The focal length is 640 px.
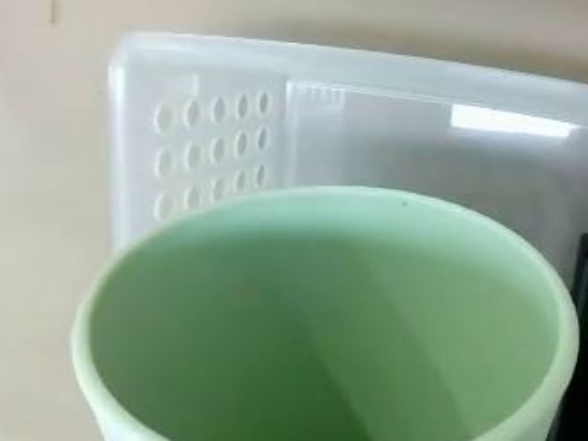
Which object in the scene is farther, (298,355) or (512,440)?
(298,355)

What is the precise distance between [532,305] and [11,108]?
256 millimetres

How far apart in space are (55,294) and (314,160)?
0.514 ft

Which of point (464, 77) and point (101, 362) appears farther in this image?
point (464, 77)

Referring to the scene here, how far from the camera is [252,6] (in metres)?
0.21

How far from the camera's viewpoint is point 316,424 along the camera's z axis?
0.14m

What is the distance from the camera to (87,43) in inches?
9.83

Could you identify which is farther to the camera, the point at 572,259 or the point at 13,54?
the point at 13,54

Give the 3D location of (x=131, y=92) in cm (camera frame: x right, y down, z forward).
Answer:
(-4.0, -3.2, 15.6)

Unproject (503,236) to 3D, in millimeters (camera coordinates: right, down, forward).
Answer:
(35, 2, 104)

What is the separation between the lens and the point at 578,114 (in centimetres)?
11.4

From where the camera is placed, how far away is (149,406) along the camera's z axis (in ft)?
0.36

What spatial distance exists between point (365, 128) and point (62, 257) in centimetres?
16.1

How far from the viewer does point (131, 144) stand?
0.16m

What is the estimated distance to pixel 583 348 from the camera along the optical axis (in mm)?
151

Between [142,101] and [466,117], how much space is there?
97 mm

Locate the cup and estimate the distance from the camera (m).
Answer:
[324, 358], 0.134 m

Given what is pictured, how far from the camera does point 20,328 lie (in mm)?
317
